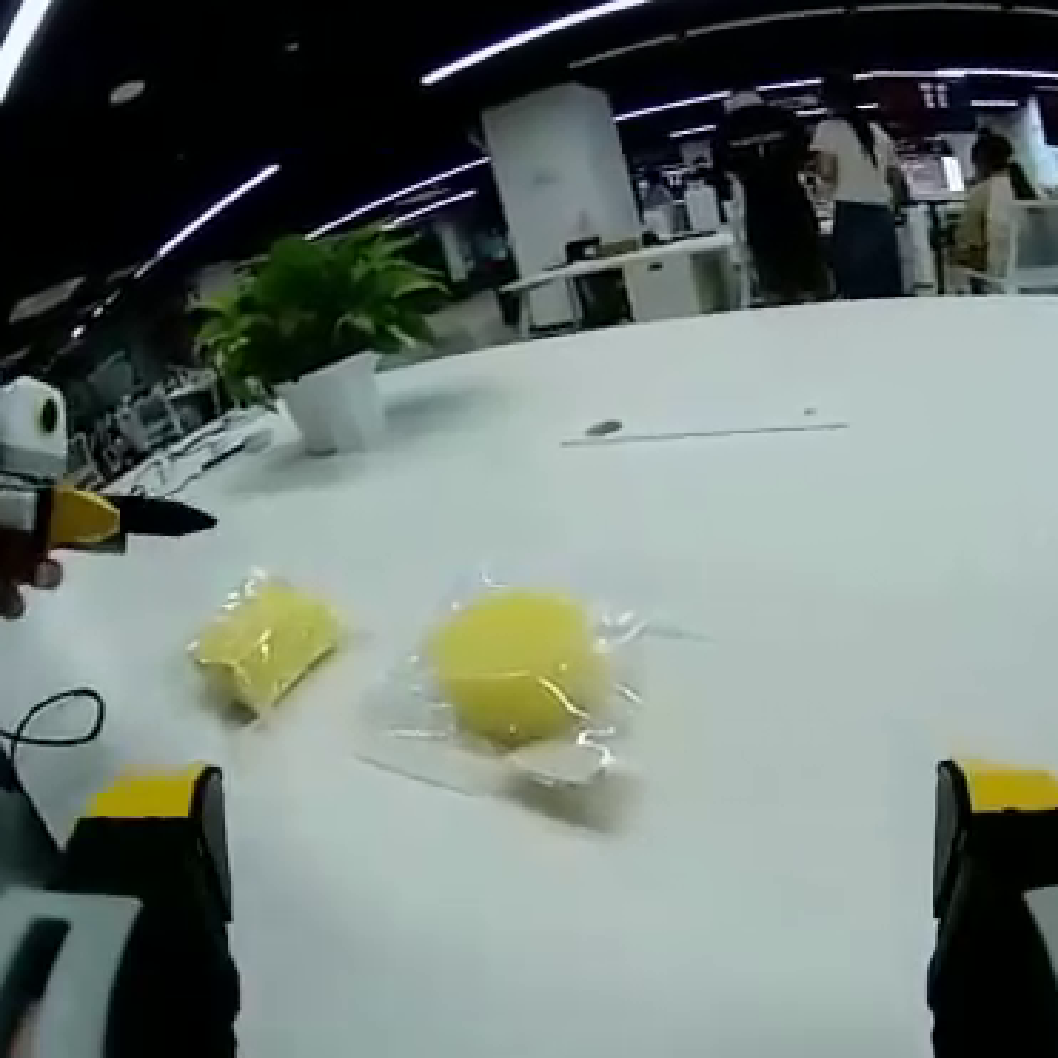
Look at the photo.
Tell me the distance from the viewpoint to the potted plant at 300,332. Answer: 74.1 cm
Tell me the distance from the viewpoint to the round yellow silicone block at 523,668. Answer: 26.0 cm
Does the round yellow silicone block at 523,668 fit in 11 cm of space side to side? Return a boolean. Answer: true
